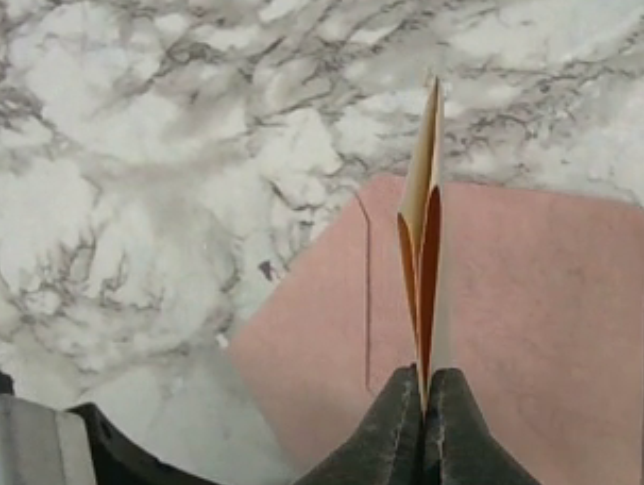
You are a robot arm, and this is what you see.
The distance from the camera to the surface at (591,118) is 10.4 in.
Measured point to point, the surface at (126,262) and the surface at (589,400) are 9.9 in apart.
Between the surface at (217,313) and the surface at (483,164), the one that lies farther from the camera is the surface at (217,313).
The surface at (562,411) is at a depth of 11.0 in.
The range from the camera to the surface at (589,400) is 10.7 in.
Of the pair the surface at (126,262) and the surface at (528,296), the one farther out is the surface at (126,262).
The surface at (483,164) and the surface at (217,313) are 6.1 in apart.
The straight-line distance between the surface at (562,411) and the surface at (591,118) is 4.0 in.
